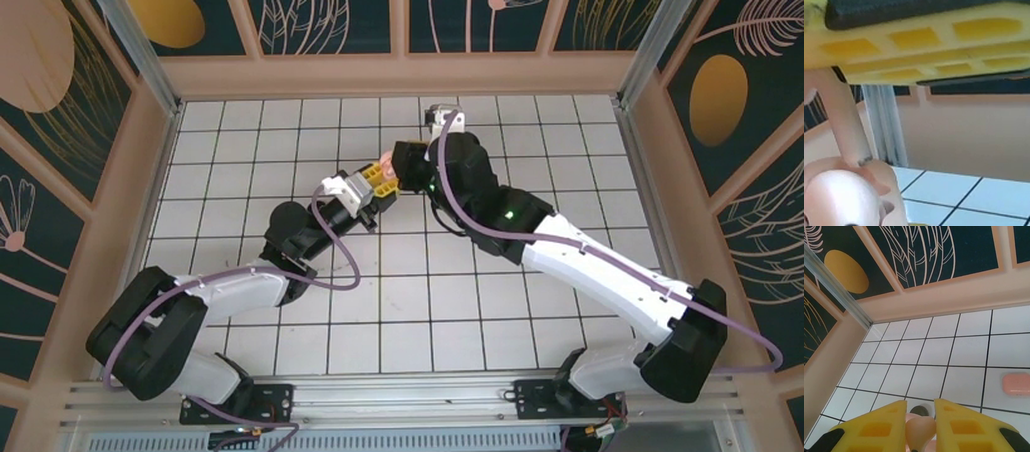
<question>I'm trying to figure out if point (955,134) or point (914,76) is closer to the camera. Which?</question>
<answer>point (914,76)</answer>
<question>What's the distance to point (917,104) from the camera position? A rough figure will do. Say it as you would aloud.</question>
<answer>eight hundred fifty-four millimetres</answer>
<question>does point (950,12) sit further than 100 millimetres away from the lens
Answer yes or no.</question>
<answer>no</answer>
